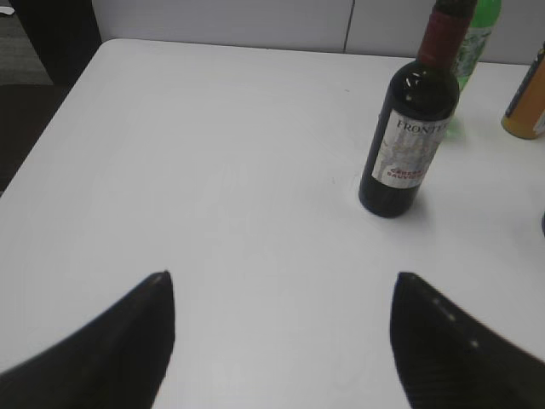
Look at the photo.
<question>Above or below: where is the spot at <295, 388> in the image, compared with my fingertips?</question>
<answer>below</answer>
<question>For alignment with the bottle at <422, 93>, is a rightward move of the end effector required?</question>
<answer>yep</answer>
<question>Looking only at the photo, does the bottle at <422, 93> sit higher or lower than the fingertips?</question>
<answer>higher</answer>
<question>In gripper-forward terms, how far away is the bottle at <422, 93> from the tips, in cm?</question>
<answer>24.8 centimeters</answer>
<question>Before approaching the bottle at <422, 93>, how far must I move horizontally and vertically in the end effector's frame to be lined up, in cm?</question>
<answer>11.6 centimeters to the right, 2.8 centimeters up</answer>
